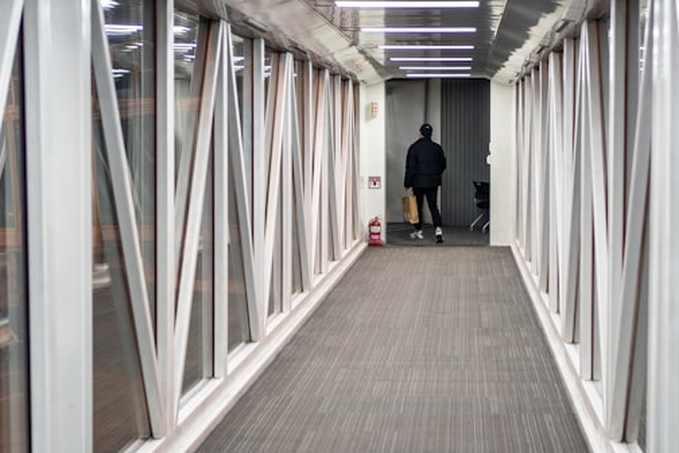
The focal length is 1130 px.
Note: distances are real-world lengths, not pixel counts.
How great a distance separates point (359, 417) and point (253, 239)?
69.2 inches

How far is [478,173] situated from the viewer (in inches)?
776

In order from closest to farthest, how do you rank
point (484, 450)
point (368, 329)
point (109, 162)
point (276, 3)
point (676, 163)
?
point (676, 163) → point (109, 162) → point (484, 450) → point (276, 3) → point (368, 329)

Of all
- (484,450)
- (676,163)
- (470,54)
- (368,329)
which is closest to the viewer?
(676,163)

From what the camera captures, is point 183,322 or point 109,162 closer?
point 109,162

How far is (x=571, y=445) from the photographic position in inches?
225

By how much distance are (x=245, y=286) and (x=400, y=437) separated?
6.97 feet

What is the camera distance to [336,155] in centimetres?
1269

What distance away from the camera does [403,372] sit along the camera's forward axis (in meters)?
7.50

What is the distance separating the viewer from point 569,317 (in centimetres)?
753

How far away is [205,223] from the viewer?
656 centimetres

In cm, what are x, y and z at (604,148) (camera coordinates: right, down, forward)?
(143, -42, 598)

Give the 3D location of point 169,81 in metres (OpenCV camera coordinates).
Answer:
(-0.81, -0.69, 5.46)

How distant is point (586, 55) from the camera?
6.38 meters

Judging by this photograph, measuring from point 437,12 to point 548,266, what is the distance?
2.45m

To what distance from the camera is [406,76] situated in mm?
15713

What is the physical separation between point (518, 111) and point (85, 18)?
33.4 feet

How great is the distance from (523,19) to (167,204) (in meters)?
3.15

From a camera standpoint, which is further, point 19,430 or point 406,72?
point 406,72

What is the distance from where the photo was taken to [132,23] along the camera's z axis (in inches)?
204

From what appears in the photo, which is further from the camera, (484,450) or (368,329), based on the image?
(368,329)

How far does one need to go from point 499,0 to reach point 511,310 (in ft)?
12.2

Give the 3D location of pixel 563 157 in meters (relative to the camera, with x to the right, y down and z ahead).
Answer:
(1.60, -0.49, 7.92)
